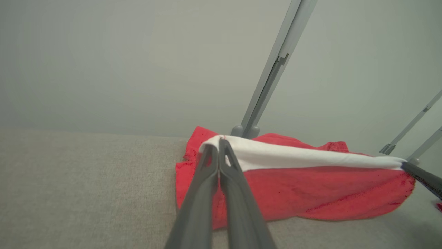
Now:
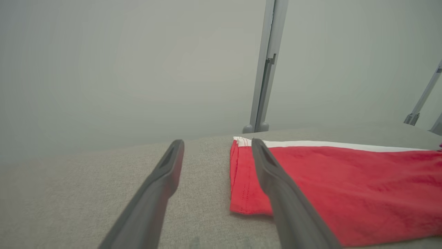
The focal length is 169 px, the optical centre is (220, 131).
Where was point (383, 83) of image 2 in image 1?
[377, 112]
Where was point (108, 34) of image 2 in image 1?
out of view
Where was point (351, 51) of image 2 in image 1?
[360, 72]
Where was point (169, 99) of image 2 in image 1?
[156, 74]
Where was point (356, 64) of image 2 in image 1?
[360, 87]
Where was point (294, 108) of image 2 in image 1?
[290, 118]
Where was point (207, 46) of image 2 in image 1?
[216, 23]
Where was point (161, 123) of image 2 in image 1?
[140, 101]
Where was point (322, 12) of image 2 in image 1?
[346, 23]
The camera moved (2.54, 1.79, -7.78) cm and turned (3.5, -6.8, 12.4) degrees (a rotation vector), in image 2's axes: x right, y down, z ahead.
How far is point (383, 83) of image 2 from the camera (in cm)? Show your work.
In image 1: (377, 112)
Lens distortion: too large to triangulate
Depth by eye ≈ 77.1 cm
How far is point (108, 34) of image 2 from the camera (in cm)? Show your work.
In image 1: out of view, so can't triangulate
Depth by eye ≈ 42.8 cm
